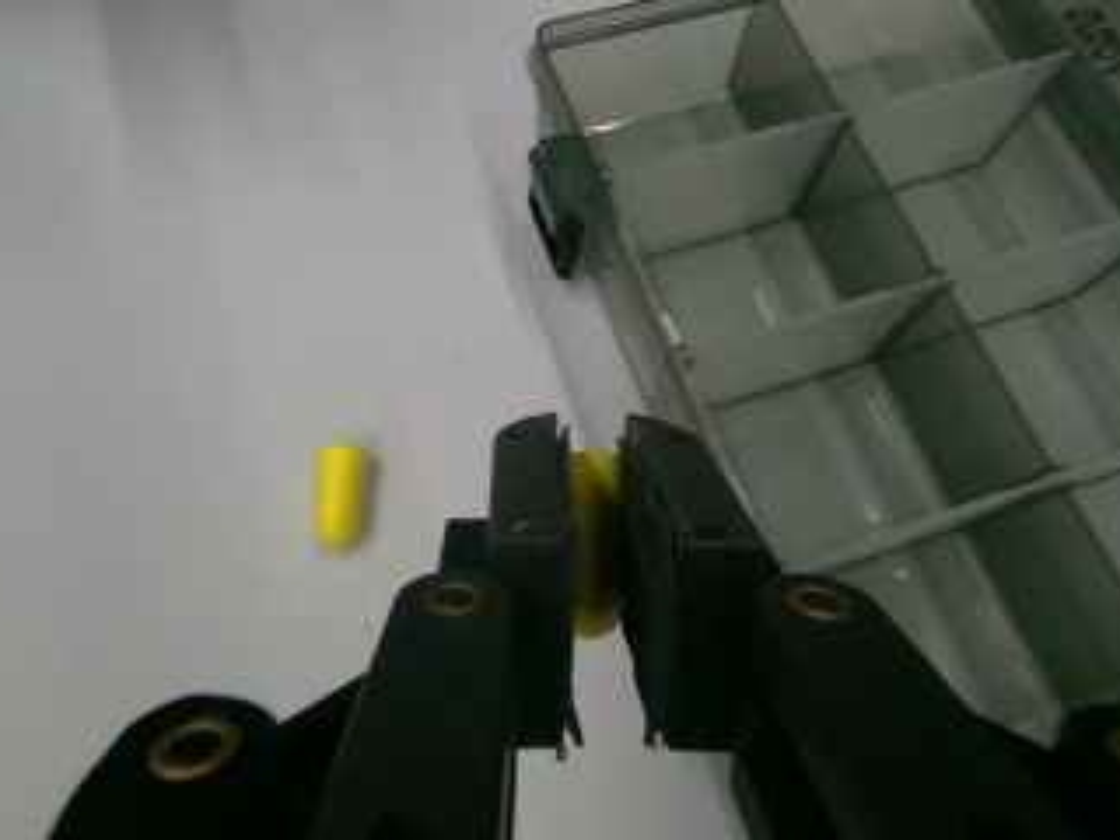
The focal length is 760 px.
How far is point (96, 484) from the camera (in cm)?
19.7
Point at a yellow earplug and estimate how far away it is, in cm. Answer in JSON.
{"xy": [341, 460], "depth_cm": 18.5}
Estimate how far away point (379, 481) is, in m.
0.196
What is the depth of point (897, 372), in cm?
19.3
